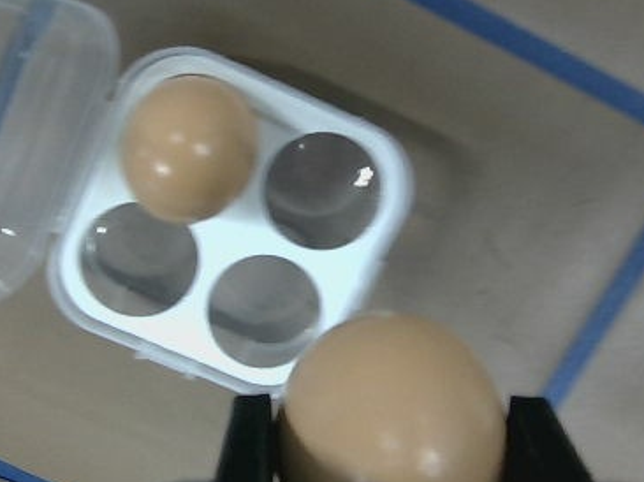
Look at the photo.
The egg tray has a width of 10 cm.
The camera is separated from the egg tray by 28 cm.
